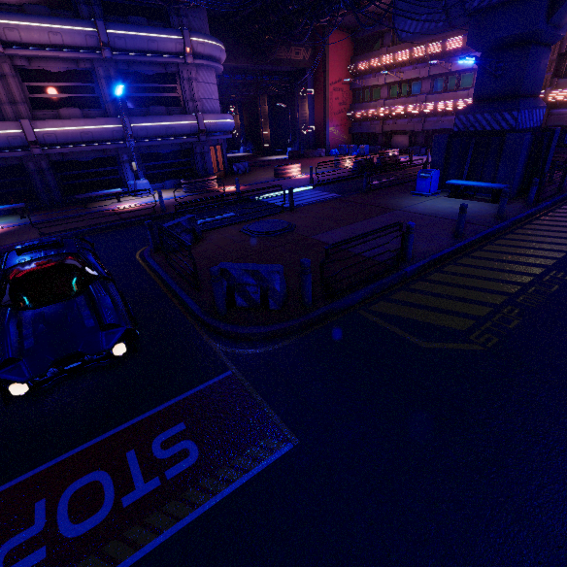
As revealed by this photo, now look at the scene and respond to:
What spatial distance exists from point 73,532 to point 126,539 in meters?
0.62

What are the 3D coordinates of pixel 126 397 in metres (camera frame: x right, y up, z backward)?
(-2.52, -1.83, -5.07)

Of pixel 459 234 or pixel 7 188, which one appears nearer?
pixel 459 234

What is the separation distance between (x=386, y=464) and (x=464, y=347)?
2.87 m

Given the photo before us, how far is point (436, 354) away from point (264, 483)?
3.55 metres

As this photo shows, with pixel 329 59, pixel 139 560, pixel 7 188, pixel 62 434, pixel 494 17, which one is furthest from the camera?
pixel 329 59

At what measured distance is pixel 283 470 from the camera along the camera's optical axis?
3.81 m

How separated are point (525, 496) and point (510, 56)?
1660 cm

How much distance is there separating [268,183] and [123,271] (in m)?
14.3

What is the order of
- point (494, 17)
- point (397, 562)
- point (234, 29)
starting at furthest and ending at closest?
point (234, 29), point (494, 17), point (397, 562)

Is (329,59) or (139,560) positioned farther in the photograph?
(329,59)

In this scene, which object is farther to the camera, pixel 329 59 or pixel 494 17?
pixel 329 59

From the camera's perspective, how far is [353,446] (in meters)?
4.02

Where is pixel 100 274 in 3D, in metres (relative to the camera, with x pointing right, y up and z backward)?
(-3.73, 0.19, -6.41)

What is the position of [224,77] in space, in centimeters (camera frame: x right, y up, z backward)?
(-631, 2227, -3341)

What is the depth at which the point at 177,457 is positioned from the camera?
4070 mm

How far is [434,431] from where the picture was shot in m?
4.11

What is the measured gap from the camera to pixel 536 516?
317 cm

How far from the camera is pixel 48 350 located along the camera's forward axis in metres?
4.75

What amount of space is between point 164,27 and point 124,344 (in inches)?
903

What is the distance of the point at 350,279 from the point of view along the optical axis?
7.81 m

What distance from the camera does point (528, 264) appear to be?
826cm

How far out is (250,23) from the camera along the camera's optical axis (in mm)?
27146
